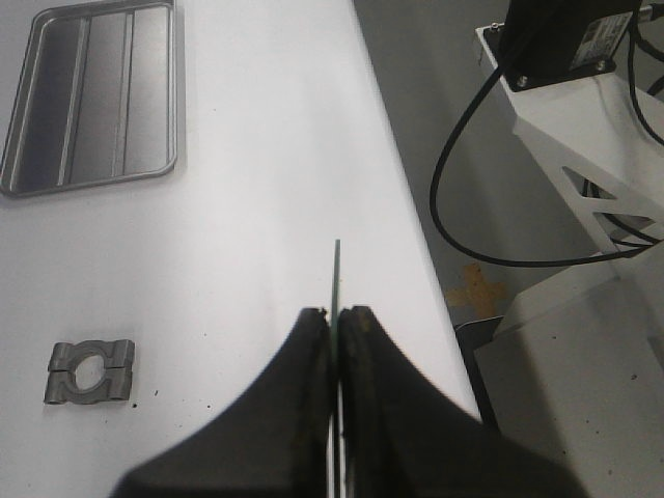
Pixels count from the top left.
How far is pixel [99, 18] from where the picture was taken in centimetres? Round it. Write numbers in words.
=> Fifty-four centimetres
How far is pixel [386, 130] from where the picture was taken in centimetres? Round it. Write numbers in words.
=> Forty-four centimetres
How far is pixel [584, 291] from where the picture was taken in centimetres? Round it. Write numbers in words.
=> Sixty-three centimetres
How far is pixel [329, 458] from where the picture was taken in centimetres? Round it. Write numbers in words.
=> Twelve centimetres
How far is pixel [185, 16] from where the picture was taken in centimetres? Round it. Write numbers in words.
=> Fifty-four centimetres
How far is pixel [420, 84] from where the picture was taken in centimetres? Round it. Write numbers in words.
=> One hundred fifty-three centimetres
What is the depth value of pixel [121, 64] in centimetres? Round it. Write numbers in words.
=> Fifty centimetres
